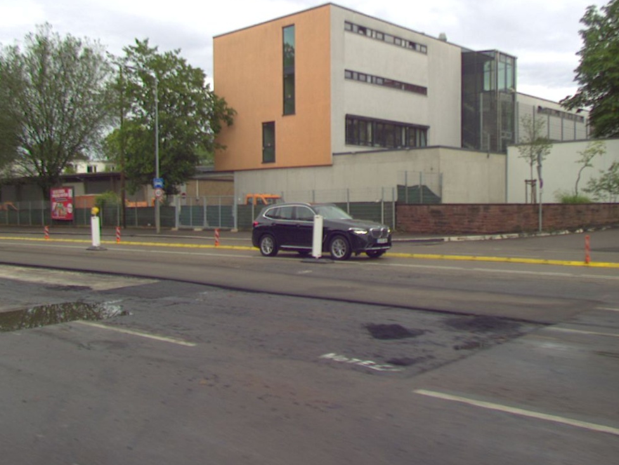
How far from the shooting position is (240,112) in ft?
153

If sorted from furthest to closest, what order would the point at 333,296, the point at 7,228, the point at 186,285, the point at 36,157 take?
the point at 7,228 > the point at 36,157 > the point at 186,285 > the point at 333,296

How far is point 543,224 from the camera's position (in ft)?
95.6

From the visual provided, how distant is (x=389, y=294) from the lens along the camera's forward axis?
11.4 meters

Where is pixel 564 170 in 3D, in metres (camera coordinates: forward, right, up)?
(38.25, 15.52, 3.64)

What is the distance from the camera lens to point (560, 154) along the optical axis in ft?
126

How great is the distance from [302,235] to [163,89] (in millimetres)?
27204

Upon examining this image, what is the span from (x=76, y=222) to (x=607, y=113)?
4091 centimetres

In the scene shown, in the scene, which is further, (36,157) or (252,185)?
(36,157)

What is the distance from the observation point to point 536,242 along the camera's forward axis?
26765mm

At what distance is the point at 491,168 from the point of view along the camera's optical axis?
130 ft

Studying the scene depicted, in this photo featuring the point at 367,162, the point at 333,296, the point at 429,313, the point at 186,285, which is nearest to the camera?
the point at 429,313

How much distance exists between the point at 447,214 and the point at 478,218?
1618 millimetres

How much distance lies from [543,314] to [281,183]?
35583 mm

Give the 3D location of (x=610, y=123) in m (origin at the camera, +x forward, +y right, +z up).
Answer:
(37.51, 17.99, 6.31)

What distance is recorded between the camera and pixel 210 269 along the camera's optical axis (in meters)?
16.3

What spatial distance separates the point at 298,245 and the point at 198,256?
13.7 feet

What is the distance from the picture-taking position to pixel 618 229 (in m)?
29.7

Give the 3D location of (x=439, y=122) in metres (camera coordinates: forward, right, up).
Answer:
(49.68, 10.24, 8.44)

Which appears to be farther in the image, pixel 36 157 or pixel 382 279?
pixel 36 157

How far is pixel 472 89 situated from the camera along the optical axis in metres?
53.3

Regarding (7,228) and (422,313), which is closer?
(422,313)

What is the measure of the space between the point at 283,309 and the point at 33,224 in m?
53.8
